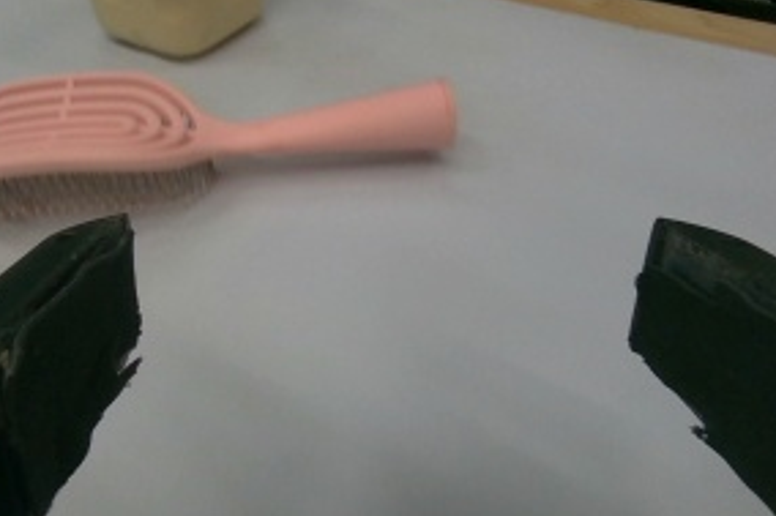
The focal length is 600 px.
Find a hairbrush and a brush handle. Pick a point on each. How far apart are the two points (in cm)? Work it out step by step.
Hairbrush: at (97, 140), depth ≈ 23.4 cm
Brush handle: at (394, 121), depth ≈ 24.7 cm
Difference across the image ≈ 11.9 cm
Depth difference = 24.7 - 23.4 = 1.3 cm
Total distance = sqrt(difference across the image^2 + depth difference^2) = sqrt(11.9^2 + 1.3^2) = 12.0 cm
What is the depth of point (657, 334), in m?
0.085
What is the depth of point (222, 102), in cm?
31.0
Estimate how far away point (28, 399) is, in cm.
6.4
